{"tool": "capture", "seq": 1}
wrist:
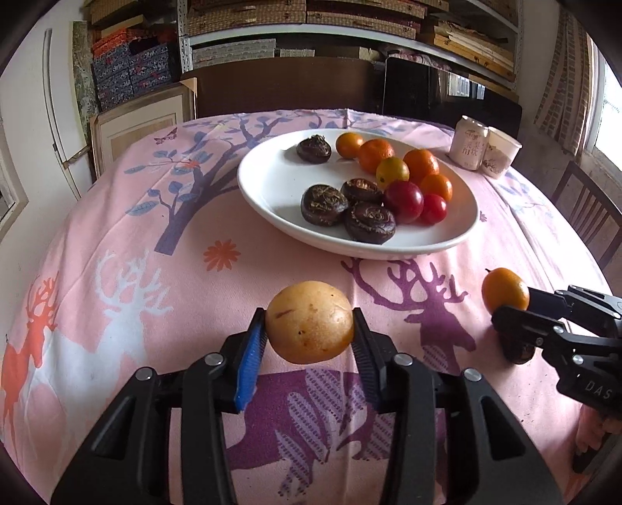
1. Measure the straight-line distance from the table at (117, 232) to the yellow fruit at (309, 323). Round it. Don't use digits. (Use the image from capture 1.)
twenty-four centimetres
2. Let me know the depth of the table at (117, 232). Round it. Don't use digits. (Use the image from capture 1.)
twenty centimetres
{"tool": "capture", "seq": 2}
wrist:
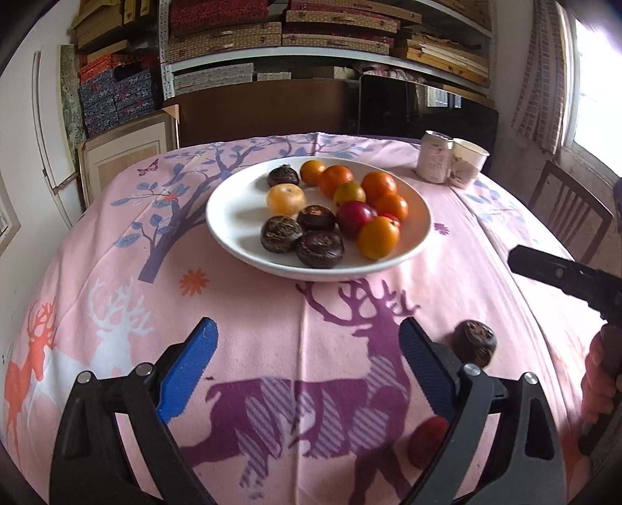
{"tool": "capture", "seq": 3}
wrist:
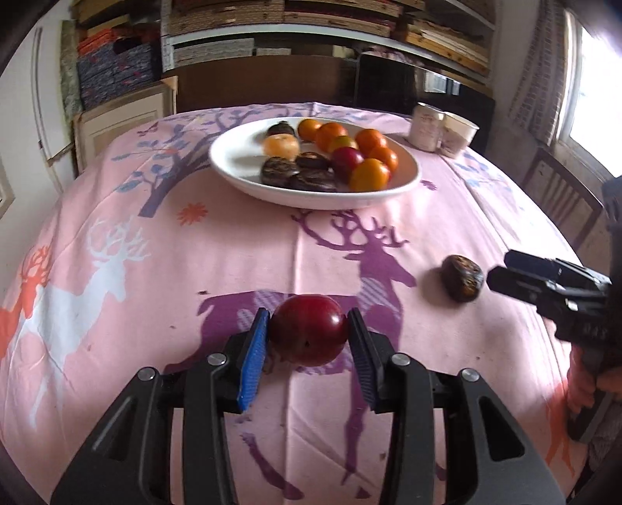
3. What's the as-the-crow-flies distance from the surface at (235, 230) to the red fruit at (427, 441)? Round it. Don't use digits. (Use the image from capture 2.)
twenty-six centimetres
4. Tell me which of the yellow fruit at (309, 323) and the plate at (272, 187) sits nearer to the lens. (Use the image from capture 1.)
the yellow fruit
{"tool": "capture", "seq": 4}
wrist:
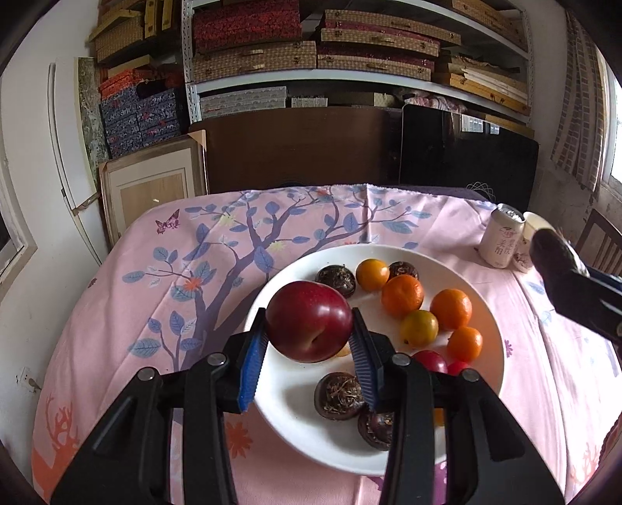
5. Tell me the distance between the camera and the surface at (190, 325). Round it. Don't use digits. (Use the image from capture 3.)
fourteen centimetres
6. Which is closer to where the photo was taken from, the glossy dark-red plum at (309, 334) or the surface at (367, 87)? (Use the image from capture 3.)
the glossy dark-red plum at (309, 334)
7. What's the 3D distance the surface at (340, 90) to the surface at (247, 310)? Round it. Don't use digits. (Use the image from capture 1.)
one hundred ten centimetres
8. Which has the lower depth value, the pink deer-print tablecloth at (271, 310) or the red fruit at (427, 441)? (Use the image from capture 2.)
the red fruit
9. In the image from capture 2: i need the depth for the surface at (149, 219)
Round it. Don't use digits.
twenty-nine centimetres
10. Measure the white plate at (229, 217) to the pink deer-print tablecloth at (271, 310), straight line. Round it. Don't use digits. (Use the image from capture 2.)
thirteen centimetres
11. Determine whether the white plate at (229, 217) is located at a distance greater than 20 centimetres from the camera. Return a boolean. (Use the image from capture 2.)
true
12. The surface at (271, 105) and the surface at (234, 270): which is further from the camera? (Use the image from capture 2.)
the surface at (271, 105)
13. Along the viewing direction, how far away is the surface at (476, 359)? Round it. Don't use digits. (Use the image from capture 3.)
thirteen centimetres
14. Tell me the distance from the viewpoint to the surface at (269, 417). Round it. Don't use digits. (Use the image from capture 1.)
eleven centimetres
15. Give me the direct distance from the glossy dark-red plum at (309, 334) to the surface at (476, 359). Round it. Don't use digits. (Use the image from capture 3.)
fourteen centimetres
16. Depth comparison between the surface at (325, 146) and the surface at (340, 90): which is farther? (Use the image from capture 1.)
the surface at (340, 90)
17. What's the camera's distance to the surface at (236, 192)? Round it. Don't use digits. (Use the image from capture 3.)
twenty-four centimetres
